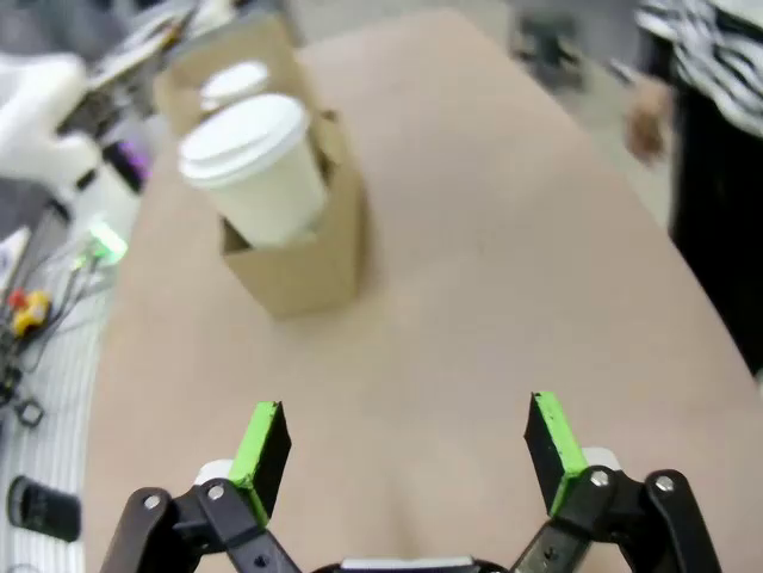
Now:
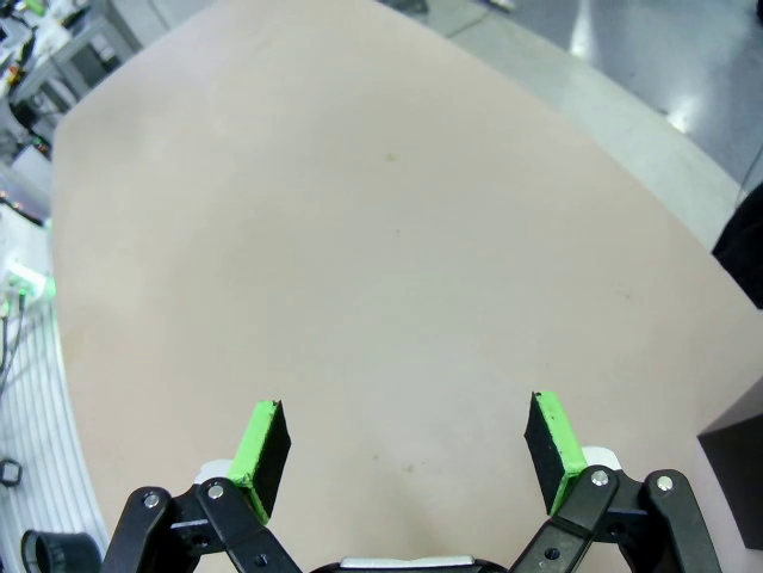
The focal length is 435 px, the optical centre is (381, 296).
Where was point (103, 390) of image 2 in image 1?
[126, 386]
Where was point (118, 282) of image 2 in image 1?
[176, 286]
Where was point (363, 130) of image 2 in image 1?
[462, 207]
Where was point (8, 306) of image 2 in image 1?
[84, 260]
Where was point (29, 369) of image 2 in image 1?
[82, 326]
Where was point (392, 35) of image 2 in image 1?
[525, 106]
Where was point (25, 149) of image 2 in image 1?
[156, 112]
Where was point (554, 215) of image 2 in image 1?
[639, 367]
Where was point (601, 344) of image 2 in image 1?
hidden
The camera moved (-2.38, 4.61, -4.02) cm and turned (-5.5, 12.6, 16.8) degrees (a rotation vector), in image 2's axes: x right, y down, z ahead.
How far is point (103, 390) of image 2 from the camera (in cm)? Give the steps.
Same point in image 1: (126, 386)
Lens distortion: too large to triangulate
Depth by eye ≈ 38.3 cm
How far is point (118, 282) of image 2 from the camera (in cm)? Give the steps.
Same point in image 1: (176, 286)
Lens distortion: too large to triangulate
Depth by eye ≈ 43.6 cm
